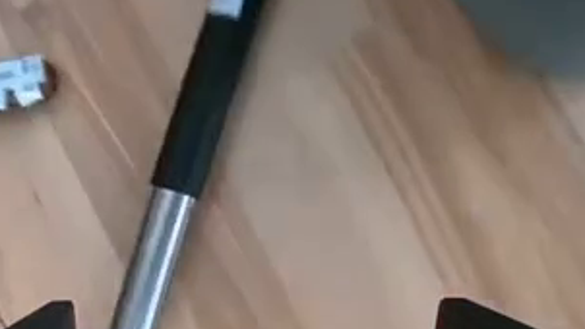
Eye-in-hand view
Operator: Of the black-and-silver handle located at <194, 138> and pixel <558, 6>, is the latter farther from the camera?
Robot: Nope
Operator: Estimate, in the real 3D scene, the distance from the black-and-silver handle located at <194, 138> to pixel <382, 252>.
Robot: 7.8 cm
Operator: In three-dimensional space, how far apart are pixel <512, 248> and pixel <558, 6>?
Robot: 9.6 cm
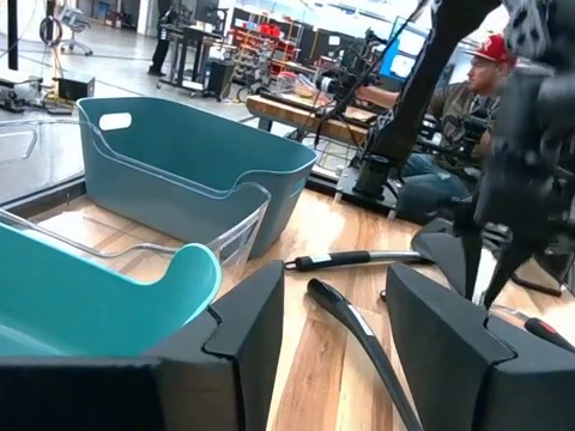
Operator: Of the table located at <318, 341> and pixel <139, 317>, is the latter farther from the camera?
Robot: Nope
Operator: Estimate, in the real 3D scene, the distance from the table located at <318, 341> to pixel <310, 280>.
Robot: 8.1 cm
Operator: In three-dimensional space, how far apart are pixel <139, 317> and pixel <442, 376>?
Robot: 23.3 cm
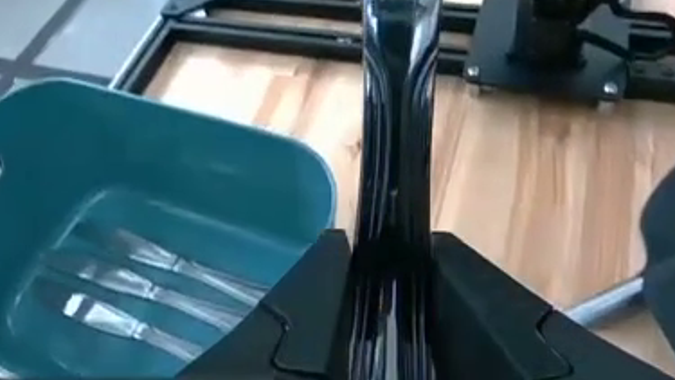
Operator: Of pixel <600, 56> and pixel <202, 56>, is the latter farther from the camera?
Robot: Yep
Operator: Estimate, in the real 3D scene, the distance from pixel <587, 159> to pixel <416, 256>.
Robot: 39.0 cm
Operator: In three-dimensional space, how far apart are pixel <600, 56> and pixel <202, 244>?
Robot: 33.9 cm
